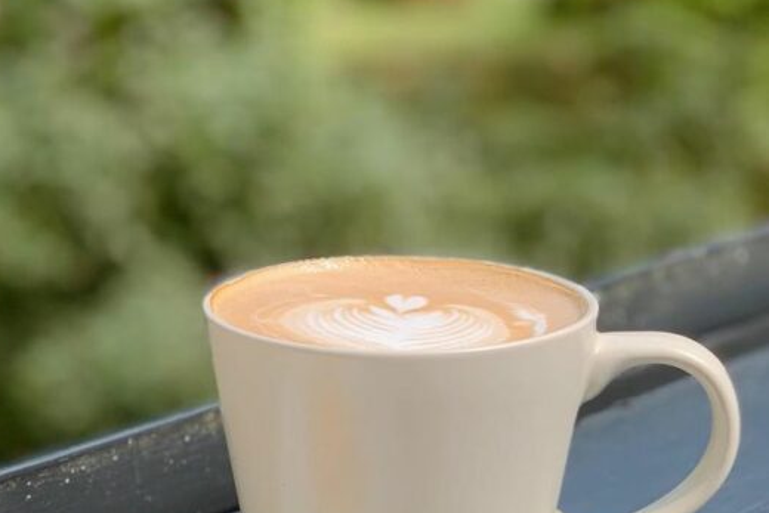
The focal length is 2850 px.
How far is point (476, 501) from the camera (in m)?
0.680
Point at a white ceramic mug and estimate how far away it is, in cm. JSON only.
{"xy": [431, 495], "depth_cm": 67.6}
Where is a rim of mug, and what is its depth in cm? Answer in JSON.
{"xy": [402, 352], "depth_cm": 66.2}
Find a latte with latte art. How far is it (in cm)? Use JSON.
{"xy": [397, 303], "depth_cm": 71.3}
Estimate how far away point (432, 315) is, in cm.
70.5
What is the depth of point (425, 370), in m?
0.662
